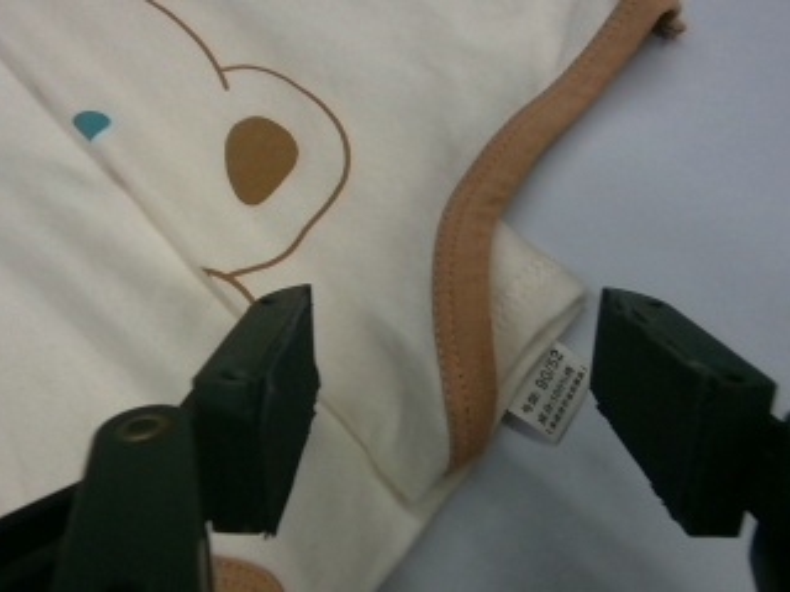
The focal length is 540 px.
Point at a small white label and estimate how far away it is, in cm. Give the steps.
Location: (554, 393)
Opposite edges: (532, 427), (575, 355)
Apparent size = sqrt((575 - 532)**2 + (427 - 355)**2) = 84 px
Actual size ~ 1.9 cm
Distance = focal length * actual size / apparent size = 540 * 1.9 / 84 = 12.2 cm
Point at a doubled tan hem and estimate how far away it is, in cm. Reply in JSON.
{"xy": [485, 191], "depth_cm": 13.0}
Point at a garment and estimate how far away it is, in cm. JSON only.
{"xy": [299, 141], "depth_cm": 15.0}
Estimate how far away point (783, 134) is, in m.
0.14
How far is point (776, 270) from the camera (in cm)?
12.6
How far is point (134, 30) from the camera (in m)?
0.17
